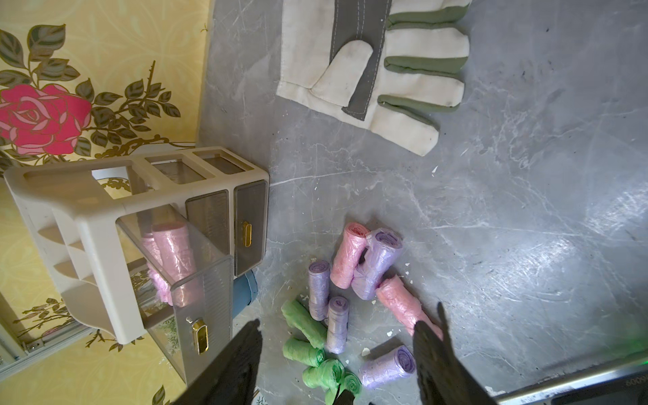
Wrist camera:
If the picture were gradually cropped from its right side, which of the gold handle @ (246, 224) or the crinkled pink roll @ (354, 241) would survive longer?
the gold handle
If the gold handle and the crinkled pink roll @ (354, 241) swapped places, would the gold handle end up farther left in the picture?
no
Which direction, left or right, do you sweep the lilac roll @ (395, 366) to get it farther from the gripper, as the camera sees it?
right
To drag a selection box from the center of the gold handle to the center of the lilac roll @ (395, 366) in top-origin pixel coordinates, would the y displacement be negative or positive?
positive
